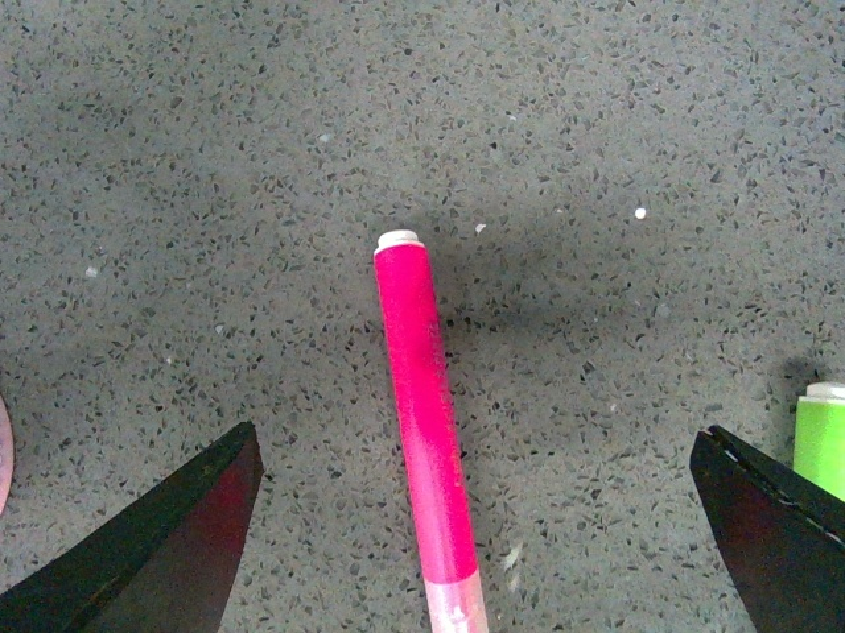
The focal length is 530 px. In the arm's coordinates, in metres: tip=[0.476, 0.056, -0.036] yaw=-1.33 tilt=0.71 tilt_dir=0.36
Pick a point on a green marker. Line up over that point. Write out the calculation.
Green marker: pixel (820, 425)
Going straight down, the gripper lands at: (467, 434)
Gap right in the picture ≈ 0.092 m
Gap up in the picture ≈ 0.003 m
Picture right, in the arm's axes = (cos(yaw), sin(yaw)) = (cos(-1.33), sin(-1.33)) = (0.238, -0.971)
Picture up, in the arm's axes = (-sin(yaw), cos(yaw)) = (0.971, 0.238)
Move = gap right × picture right + gap up × picture up = 0.092 × (0.238, -0.971) + 0.003 × (0.971, 0.238) = (0.025, -0.089) m
New position = tip + move = (0.476, 0.056) + (0.025, -0.089) = (0.501, -0.033) m
Distance to move = √(0.025² + (-0.089)²) = 0.092 m
Already lined up (within 0.02 m)? 0.092 ≥ 0.02, so no
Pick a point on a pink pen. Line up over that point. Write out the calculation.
Pink pen: pixel (403, 269)
Going straight down, the gripper lands at: (467, 434)
Gap right in the picture ≈ -0.017 m
Gap up in the picture ≈ 0.044 m
Picture right, in the arm's axes = (cos(yaw), sin(yaw)) = (cos(-1.33), sin(-1.33)) = (0.238, -0.971)
Picture up, in the arm's axes = (-sin(yaw), cos(yaw)) = (0.971, 0.238)
Move = gap right × picture right + gap up × picture up = -0.017 × (0.238, -0.971) + 0.044 × (0.971, 0.238) = (0.039, 0.027) m
New position = tip + move = (0.476, 0.056) + (0.039, 0.027) = (0.515, 0.083) m
Distance to move = √(0.039² + 0.027²) = 0.047 m
Already lined up (within 0.02 m)? 0.047 ≥ 0.02, so no
